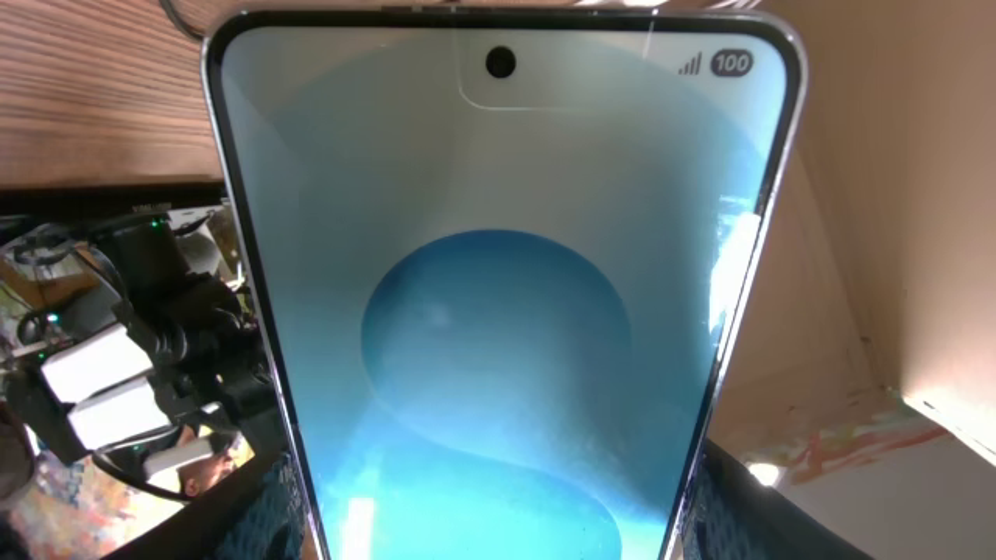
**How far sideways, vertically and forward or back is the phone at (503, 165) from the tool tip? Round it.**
Right 0 in, up 2 in, back 0 in

